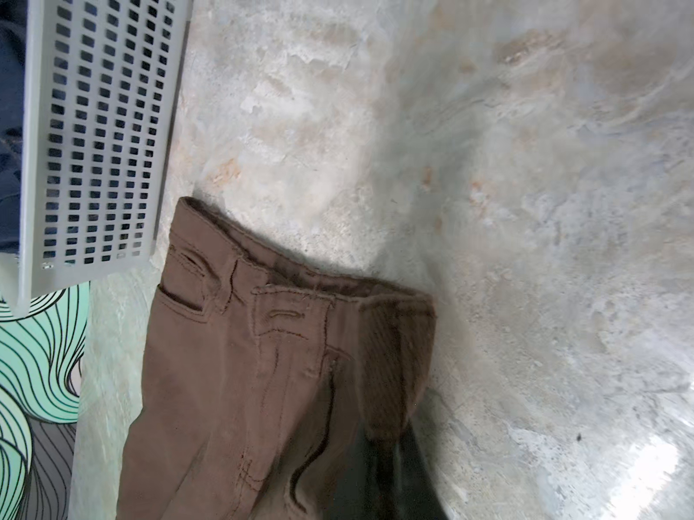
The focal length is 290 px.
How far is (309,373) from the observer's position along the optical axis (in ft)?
0.661

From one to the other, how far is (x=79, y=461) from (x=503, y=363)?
2.550 ft

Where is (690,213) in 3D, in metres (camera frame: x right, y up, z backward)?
(0.133, 0.017, -0.096)

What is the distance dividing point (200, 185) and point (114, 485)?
0.478 m

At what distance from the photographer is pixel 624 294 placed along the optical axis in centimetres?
11.0

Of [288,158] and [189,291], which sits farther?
[189,291]

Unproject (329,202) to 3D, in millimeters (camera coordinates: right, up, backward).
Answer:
(-10, 38, -208)

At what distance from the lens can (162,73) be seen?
30.5 centimetres

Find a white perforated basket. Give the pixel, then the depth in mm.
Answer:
(99,134), 281 mm

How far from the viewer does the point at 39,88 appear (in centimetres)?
23.5

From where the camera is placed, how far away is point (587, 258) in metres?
0.118

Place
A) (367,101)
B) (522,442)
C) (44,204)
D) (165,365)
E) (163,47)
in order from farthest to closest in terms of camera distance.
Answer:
(165,365)
(163,47)
(44,204)
(367,101)
(522,442)

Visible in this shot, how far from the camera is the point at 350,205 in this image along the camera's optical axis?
7.77 inches

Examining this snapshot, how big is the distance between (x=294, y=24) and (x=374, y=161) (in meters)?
0.126

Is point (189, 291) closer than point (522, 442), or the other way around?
point (522, 442)

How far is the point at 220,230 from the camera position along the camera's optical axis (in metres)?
0.272

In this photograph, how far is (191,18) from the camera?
12.11 inches

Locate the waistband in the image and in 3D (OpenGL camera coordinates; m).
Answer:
(282, 302), at (-0.043, -0.027, -0.210)

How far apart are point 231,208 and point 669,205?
0.293m
